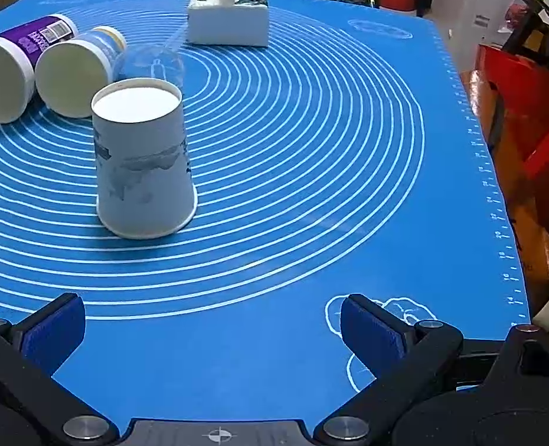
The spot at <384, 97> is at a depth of 40.7 centimeters.
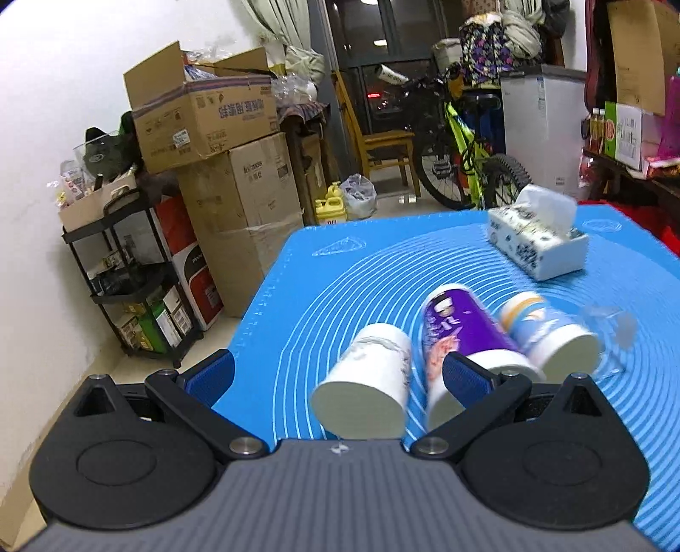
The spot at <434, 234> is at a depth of 48.5 centimeters.
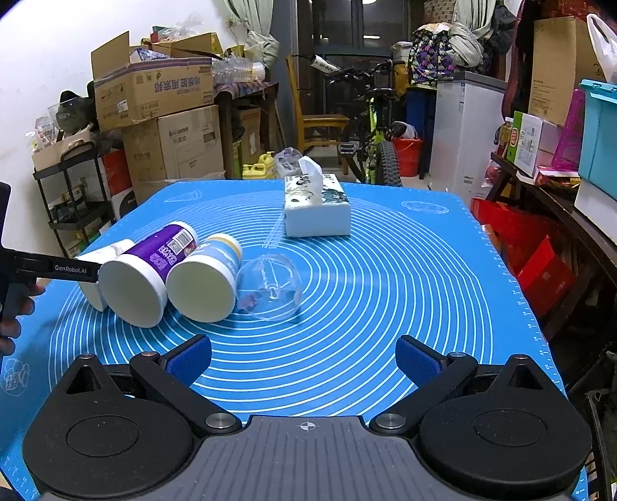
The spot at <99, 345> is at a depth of 23.7 centimeters.
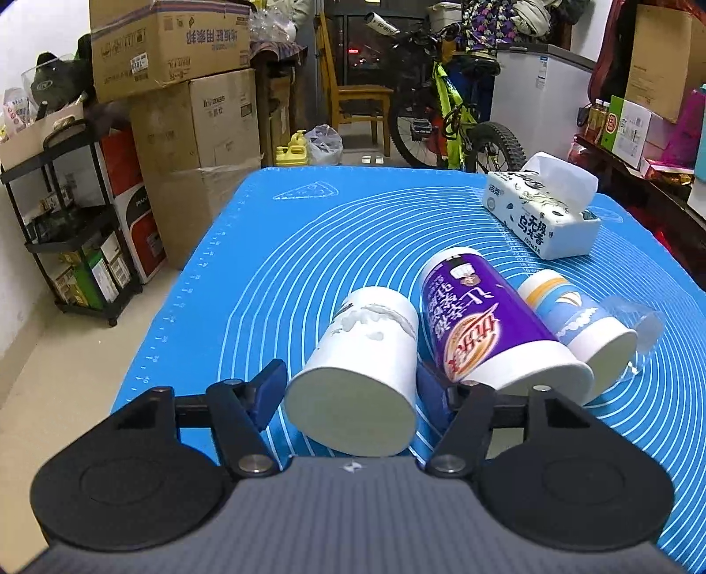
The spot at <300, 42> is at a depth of 146.7 centimeters.
